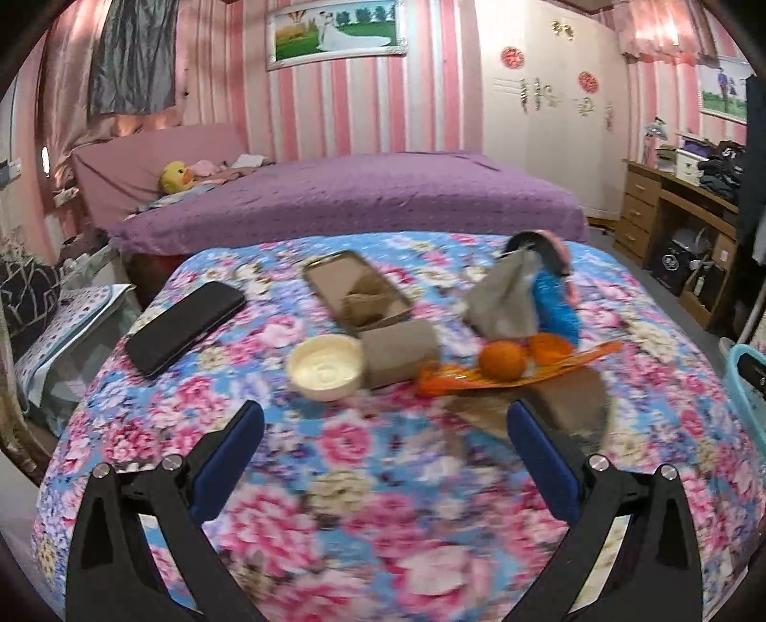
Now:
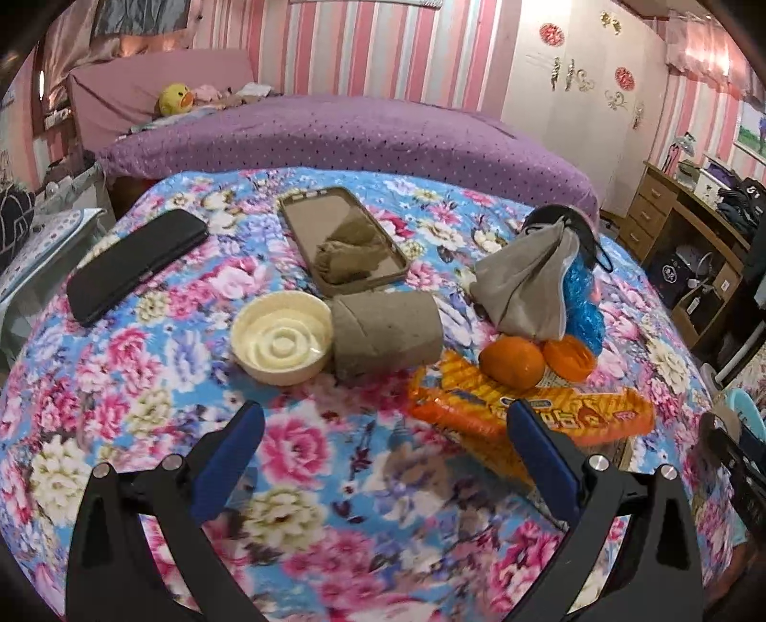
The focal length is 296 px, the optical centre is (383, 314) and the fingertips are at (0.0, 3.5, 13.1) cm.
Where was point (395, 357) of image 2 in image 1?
[410, 368]
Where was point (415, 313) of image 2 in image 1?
[419, 336]
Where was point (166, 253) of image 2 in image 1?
[214, 318]
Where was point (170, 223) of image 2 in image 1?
[210, 293]
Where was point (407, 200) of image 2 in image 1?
[406, 253]
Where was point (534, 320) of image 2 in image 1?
[514, 327]
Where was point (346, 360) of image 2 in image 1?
[375, 377]
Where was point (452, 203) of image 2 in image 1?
[443, 248]
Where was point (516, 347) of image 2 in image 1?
[499, 348]
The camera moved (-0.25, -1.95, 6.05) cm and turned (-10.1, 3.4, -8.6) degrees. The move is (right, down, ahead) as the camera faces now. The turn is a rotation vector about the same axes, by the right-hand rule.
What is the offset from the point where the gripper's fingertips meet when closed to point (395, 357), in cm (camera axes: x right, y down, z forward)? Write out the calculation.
Match in image 1: (410, 368)
Lens distortion: small
With the camera's turn undone = (410, 368) rotated by (10.1, -3.4, 8.6) degrees = (388, 317)
Disparity in y = 317 − 357 = -40 px
Pixels from centre = 317 − 314 = 3 px
Depth = (focal length × move down − pixels from centre × move ahead) / disparity = (296 × (-1.95) − 3 × 6.05) / (-40) = (-577.2 − 18.15) / (-40) = -595.35 / (-40) = 14.9 cm
Right of the camera = (x − centre x) × depth / focal length = (395 − 383) × 14.9 / 296 = 0.6 cm
Down from the camera = (y − centre y) × depth / focal length = (357 − 314) × 14.9 / 296 = 2.2 cm
Offset = (right, down, depth) − fingertips = (0.6, 2.2, 14.9) − (0.0, 3.5, 13.1) = (0.6, -1.3, 1.8) cm
Between the fingers? no
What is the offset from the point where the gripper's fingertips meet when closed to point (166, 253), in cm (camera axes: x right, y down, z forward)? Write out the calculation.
Match in image 1: (214, 318)
Lens distortion: too large to triangulate
Depth by eye ≈ 20.0 cm
Right of the camera ≈ -18.7 cm
Down from the camera ≈ -5.2 cm
Offset = (right, down, depth) − fingertips = (-18.7, -5.2, 20.0) − (0.0, 3.5, 13.1) = (-18.7, -8.7, 6.9) cm
Between the fingers? no
